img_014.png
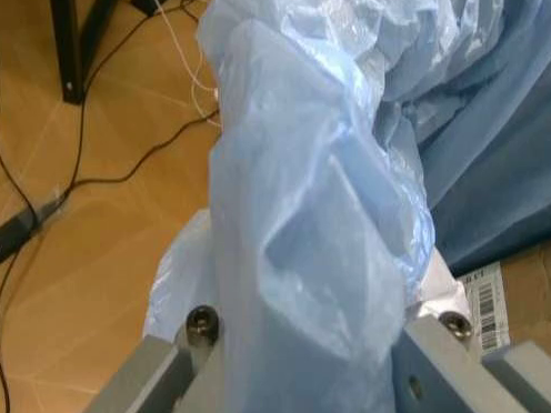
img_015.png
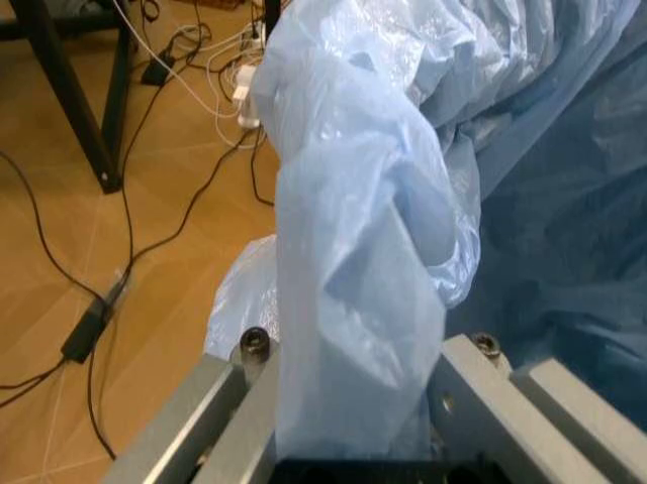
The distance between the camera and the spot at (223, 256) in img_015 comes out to 1.00 m.
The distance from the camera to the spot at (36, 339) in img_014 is 0.83 m.
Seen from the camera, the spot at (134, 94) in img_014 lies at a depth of 1.26 m.
